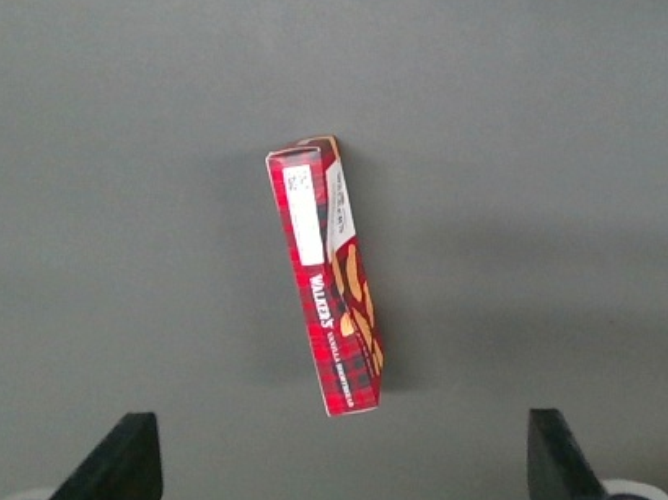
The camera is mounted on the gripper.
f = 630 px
Need depth of point (103, 178) from the camera. (Unit: centimetres)
58.2
Is point (592, 145) at less than 20 cm from the camera?
Nope.
How far is point (163, 355) from me, looking through this camera, in centimetres?
62.3
